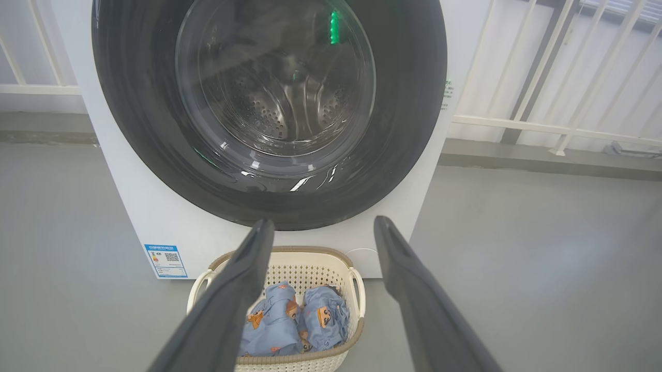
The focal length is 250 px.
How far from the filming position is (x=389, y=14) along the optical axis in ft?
1.06

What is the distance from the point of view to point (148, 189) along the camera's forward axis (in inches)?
17.93

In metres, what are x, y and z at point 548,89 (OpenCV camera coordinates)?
(1.134, -0.481, 1.288)

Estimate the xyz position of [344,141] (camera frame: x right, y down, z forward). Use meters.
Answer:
(0.027, -0.071, 0.461)

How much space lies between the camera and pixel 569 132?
1352 mm

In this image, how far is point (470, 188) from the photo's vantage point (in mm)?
1149

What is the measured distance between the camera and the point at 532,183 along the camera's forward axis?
4.096 feet

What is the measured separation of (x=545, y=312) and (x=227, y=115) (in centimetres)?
85.9

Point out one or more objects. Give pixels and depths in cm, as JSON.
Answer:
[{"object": "perforated steel drum", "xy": [279, 103], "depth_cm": 44.2}, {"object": "white railing", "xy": [542, 124], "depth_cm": 138.7}, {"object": "green glint", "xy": [334, 27], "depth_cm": 36.2}]

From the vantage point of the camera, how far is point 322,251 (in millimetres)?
557

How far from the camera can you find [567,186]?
4.092ft

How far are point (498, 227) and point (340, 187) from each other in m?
0.77

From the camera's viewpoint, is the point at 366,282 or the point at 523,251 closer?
the point at 366,282

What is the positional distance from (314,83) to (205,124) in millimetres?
192

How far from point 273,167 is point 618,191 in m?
1.77

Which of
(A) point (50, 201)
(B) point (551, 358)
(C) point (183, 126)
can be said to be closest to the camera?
(C) point (183, 126)

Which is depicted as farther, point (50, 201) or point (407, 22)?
point (50, 201)

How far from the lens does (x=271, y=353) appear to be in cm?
41.7
